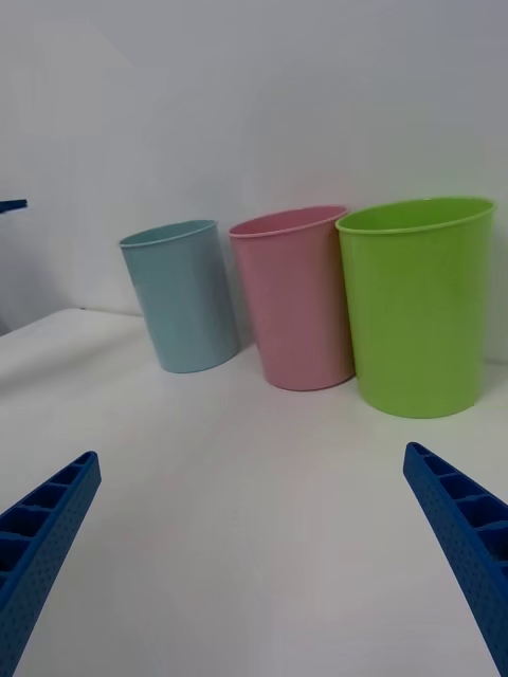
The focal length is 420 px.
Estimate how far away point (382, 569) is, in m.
0.322
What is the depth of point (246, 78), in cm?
53.7
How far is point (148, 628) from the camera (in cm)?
32.1
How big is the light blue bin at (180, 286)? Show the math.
Physical size ≈ 25.6 cm
Opposite edges: (166, 225), (195, 370)
Apparent size = √((195 - 166)² + (370 - 225)²) = 148 px
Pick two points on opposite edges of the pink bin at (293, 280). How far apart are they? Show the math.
Physical size ≈ 25.0 cm
Opposite edges: (287, 210), (296, 389)
Apparent size = √((296 - 287)² + (389 - 210)²) = 179 px
